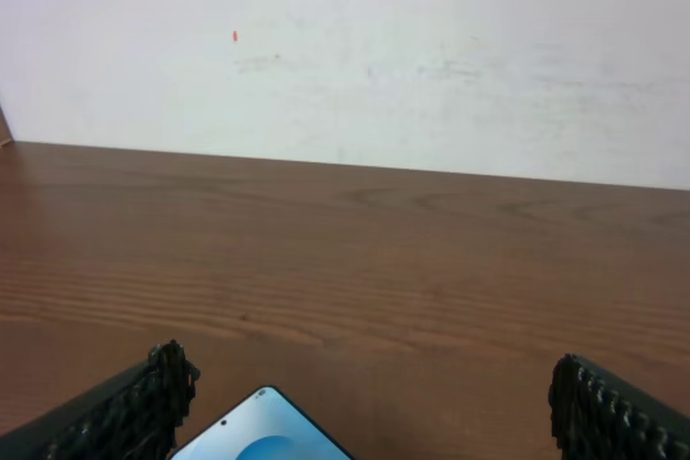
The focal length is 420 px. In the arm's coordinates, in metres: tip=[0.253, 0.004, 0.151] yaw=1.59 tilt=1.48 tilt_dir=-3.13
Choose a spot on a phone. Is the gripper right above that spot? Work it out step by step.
Phone: pixel (263, 429)
Where the gripper would land: below the picture
Gap right in the picture ≈ -0.053 m
Gap up in the picture ≈ 0.087 m
Picture right, in the arm's axes = (cos(yaw), sin(yaw)) = (cos(1.59), sin(1.59)) = (-0.019, 1.000)
Picture up, in the arm's axes = (-sin(yaw), cos(yaw)) = (-1.000, -0.019)
Move = gap right * picture right + gap up * picture up = -0.053 * (-0.019, 1.000) + 0.087 * (-1.000, -0.019) = (-0.086, -0.055) m
New position = tip + move = (0.253, 0.004) + (-0.086, -0.055) = (0.167, -0.051) m
Distance to move = sqrt((-0.086)^2 + (-0.055)^2) = 0.102 m
Lined up (within 0.02 m)? 0.102 >= 0.02, so no
